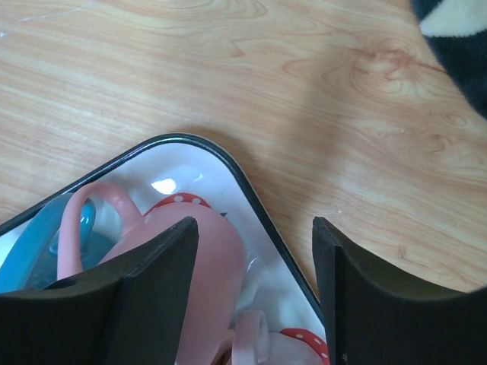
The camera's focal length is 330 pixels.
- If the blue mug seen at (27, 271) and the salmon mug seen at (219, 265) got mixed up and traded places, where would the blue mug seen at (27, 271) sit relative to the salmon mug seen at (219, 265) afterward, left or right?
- Right.
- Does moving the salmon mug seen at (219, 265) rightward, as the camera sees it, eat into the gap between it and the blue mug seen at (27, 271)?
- No.
